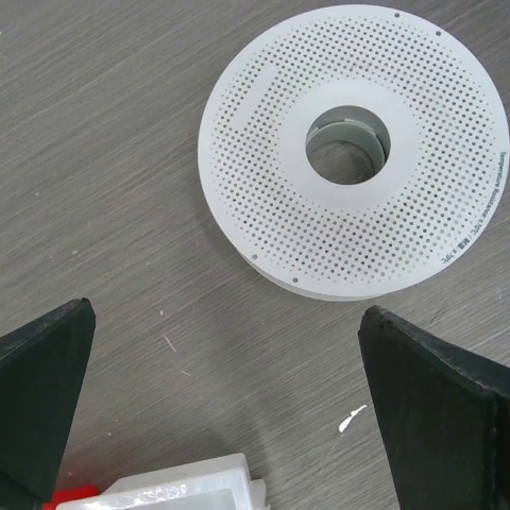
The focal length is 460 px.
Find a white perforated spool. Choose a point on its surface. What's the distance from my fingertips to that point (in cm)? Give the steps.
Where the fingertips would meet: at (224, 316), depth ~ 14.9 cm
White perforated spool: at (343, 243), depth ~ 29.0 cm
Ahead = object depth - fingertip depth = 29.0 - 14.9 = 14.1 cm
Right of the fingertips ~ 7.2 cm
Down from the fingertips ~ -2.9 cm
Distance = sqrt(ahead**2 + right**2 + down**2) = sqrt(14.1**2 + 7.2**2 + (-2.9)**2) = 16.1 cm
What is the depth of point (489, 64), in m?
0.360
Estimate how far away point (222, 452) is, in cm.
34.9
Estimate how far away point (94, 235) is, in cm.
38.5
